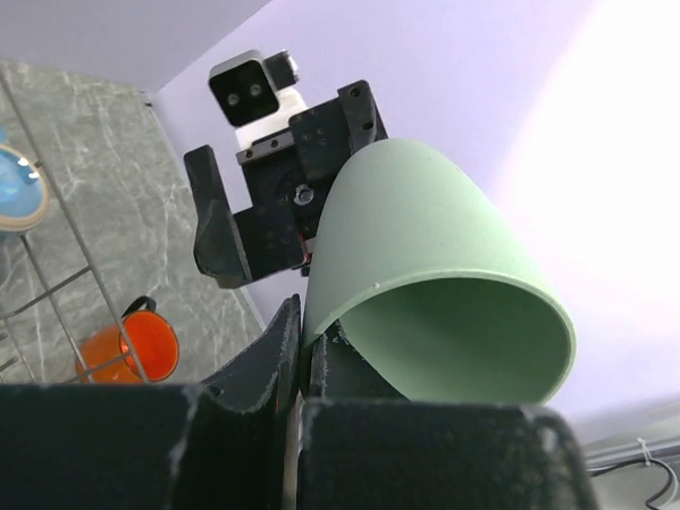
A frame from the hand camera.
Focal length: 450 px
[request] Tell me how far into the scene the spot at pixel x=435, y=362 sits, measured from the camera. I need it in cm.
[reply] The camera is 16.5 cm from the spot at pixel x=435, y=362.
[request] Which of the spot at pixel x=215, y=468 and the spot at pixel x=412, y=262 is the camera farther from?
[reply] It would be the spot at pixel x=412, y=262.
[request] Can you tell how far the spot at pixel x=481, y=16 is from the camera, in cm?
[reply] It's roughly 73.4 cm from the lens.
[request] How far is the spot at pixel x=628, y=473 from me, looking through this camera, in cm?
[reply] 77.5 cm, roughly.
[request] Give an estimate of the distance between the spot at pixel x=215, y=468 and the spot at pixel x=481, y=16. I need it in cm.
[reply] It comes to 84.2 cm.
